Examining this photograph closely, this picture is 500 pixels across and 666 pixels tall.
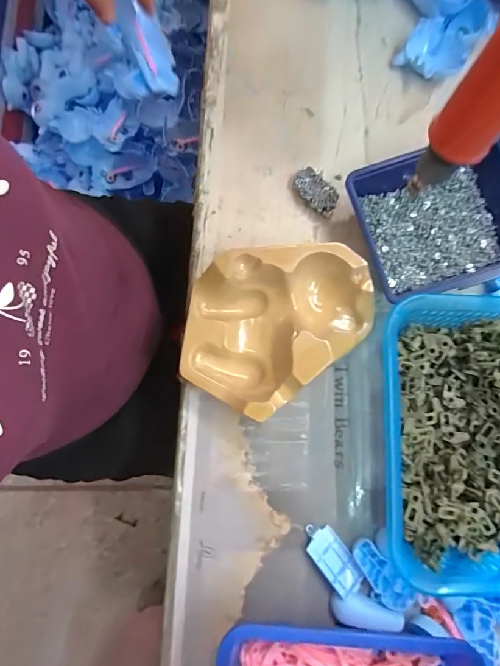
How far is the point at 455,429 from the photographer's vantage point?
1.175 feet

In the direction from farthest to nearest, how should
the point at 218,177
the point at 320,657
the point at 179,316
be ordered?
the point at 179,316, the point at 218,177, the point at 320,657

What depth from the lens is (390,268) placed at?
39.5cm

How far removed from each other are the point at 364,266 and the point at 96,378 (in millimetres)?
275

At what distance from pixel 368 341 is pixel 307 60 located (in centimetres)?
36.3

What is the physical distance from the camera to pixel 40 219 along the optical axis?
0.26 meters

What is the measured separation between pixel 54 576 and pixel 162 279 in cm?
89.1

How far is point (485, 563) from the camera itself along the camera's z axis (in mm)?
334

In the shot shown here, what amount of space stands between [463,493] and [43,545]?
107.4cm

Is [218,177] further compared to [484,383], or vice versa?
[218,177]

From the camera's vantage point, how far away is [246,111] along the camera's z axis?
46.2cm

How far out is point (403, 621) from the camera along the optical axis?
348 millimetres

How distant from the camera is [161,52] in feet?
1.47

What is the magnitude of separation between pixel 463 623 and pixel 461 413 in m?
0.20

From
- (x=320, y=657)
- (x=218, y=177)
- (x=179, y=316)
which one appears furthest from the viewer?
(x=179, y=316)

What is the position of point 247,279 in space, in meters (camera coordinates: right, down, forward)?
(-0.001, -0.053, 0.374)

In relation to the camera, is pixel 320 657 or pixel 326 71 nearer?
pixel 320 657

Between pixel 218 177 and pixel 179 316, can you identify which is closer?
pixel 218 177

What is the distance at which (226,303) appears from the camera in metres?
0.38

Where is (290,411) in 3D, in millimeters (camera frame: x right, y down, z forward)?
(42, 80, 393)

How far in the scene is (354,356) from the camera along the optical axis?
1.324 feet

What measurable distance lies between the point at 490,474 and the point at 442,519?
0.06 m

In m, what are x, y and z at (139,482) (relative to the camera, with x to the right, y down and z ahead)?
(-0.287, 0.391, 1.045)
